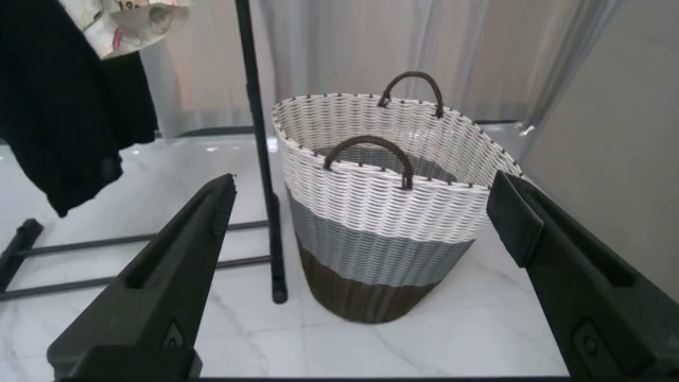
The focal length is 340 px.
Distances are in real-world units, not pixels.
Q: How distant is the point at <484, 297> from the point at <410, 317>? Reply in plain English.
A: Somewhere around 221 mm.
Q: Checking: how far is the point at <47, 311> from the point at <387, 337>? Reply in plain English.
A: My estimate is 846 mm.
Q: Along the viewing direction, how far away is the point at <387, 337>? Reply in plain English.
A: The depth is 829 mm.
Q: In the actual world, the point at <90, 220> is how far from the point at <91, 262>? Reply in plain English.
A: Close to 190 mm.
